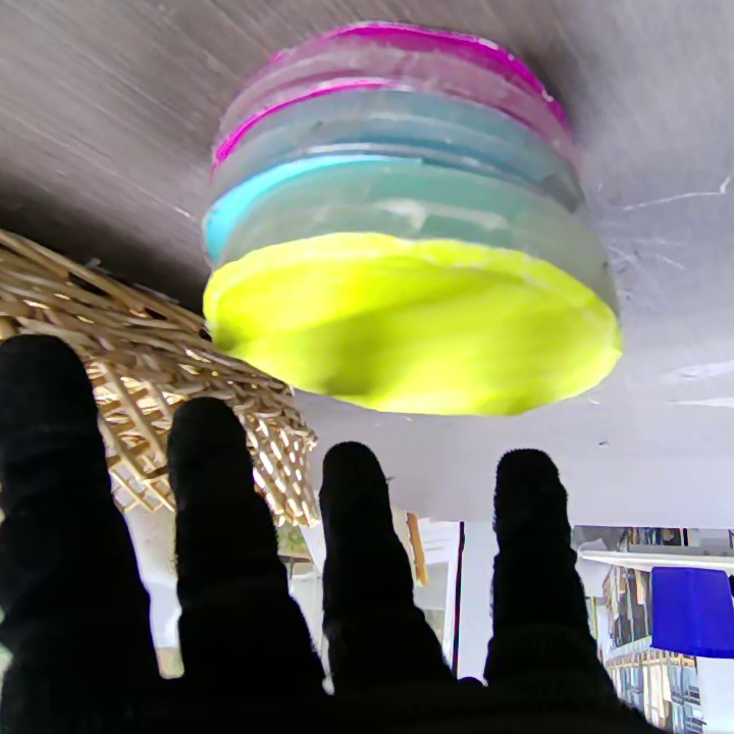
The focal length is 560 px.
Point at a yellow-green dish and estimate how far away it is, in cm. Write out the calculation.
Pixel: (508, 358)
Edge pixels: (204, 306), (619, 342)
Size in pixels = √((619 - 204)² + (342 - 306)²) = 417 px
Real size ≈ 8.3 cm
Distance from the camera = focal length × real size / size in pixels = 560 × 8.3 / 417 = 11.1 cm
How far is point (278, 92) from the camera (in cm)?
10.8
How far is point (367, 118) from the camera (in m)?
0.097
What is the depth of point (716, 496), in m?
0.515
